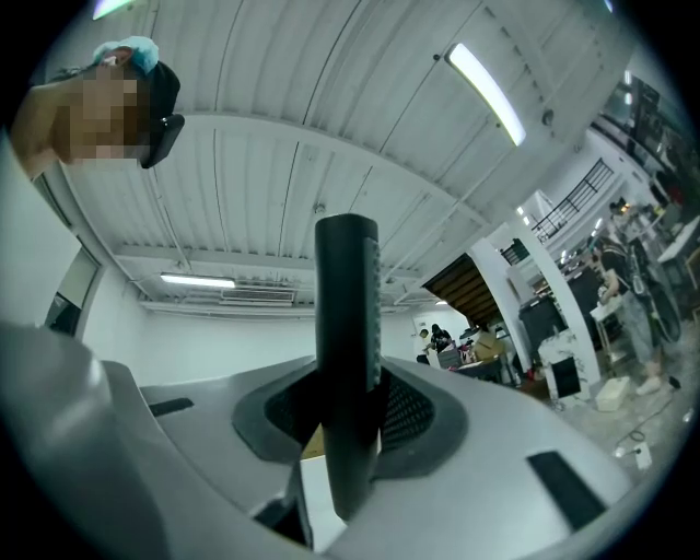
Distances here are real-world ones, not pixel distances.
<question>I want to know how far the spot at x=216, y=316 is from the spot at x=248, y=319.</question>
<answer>0.68 meters</answer>
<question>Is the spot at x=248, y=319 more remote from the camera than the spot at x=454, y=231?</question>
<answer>Yes</answer>
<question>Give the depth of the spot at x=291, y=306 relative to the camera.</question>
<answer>3.12 meters</answer>
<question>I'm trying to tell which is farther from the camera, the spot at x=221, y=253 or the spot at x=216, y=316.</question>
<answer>The spot at x=216, y=316</answer>
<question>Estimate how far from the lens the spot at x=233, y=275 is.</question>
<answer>2.32 meters</answer>
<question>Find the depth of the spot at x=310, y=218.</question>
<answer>1.78 meters</answer>
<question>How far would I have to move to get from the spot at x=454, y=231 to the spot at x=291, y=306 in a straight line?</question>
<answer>3.26 meters</answer>
